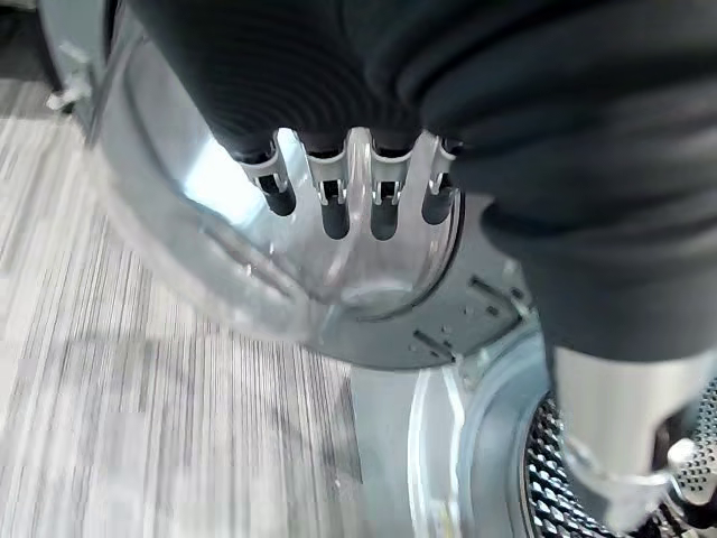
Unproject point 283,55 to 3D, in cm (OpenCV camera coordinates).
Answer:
(-1.4, -4.1, 6.1)

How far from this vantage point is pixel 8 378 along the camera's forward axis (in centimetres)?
46.8

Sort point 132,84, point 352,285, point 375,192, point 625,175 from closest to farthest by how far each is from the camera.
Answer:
1. point 625,175
2. point 375,192
3. point 132,84
4. point 352,285

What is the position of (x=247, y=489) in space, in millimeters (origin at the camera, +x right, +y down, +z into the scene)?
(-174, 290, 516)

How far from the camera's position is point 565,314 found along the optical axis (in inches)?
2.51

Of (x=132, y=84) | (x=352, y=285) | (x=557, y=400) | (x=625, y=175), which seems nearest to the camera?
(x=625, y=175)

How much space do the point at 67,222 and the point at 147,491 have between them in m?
0.45

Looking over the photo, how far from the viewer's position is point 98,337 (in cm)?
52.9

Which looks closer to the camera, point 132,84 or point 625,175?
point 625,175

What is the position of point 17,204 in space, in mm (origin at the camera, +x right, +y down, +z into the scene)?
(-567, -142, 567)

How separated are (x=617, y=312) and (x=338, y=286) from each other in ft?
0.78

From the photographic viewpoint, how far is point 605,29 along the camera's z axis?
0.123 ft

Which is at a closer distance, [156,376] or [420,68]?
[420,68]

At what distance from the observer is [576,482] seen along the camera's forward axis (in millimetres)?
84

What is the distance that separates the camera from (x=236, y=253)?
281 mm

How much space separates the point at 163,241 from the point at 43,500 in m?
0.42

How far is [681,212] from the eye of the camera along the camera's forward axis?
0.154 ft

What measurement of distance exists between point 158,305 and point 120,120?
42.5 cm

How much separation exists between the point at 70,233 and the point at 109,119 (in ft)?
1.58

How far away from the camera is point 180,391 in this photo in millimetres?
538

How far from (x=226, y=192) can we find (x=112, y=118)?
0.08 meters

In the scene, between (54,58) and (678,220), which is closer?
(678,220)

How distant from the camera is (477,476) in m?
0.34
